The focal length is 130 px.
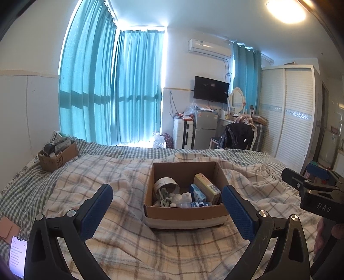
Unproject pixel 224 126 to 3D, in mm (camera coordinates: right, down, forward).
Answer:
(1056, -397, 2266)

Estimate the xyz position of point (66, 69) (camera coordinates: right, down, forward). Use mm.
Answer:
(-857, -664, 736)

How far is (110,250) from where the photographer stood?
0.17m

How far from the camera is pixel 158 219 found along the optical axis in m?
0.28

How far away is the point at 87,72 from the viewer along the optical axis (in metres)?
1.12

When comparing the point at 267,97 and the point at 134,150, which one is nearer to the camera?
the point at 134,150

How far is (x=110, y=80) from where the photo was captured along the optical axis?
1.92 metres

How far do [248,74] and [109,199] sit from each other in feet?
10.74

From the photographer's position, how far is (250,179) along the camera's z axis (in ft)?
1.54

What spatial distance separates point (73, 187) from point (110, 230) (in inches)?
8.27

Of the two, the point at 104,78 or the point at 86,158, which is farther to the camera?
the point at 104,78

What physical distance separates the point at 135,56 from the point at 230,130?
2.13 metres

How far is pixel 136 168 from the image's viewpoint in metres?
0.52

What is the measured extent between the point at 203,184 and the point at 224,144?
131.7 cm

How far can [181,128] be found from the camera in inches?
82.98

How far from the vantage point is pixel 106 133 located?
1978 mm

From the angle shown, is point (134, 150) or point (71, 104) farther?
point (71, 104)
